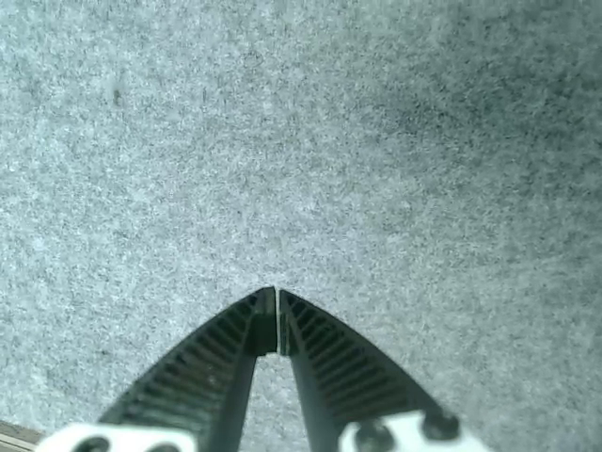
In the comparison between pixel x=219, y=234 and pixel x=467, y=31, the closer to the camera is pixel x=467, y=31.
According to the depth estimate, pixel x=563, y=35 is 19.4 cm from the camera.
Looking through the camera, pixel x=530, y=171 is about 21.1 cm away.
